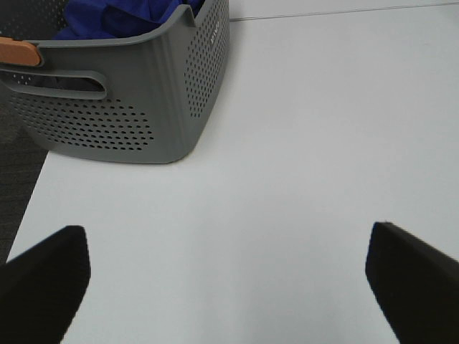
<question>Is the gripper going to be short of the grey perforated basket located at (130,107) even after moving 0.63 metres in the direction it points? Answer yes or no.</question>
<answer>No</answer>
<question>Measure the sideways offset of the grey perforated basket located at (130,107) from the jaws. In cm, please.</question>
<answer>10.1 left</answer>
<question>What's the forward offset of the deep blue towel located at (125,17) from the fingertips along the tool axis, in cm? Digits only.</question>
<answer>42.2</answer>
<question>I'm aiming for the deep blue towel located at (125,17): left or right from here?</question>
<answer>left</answer>
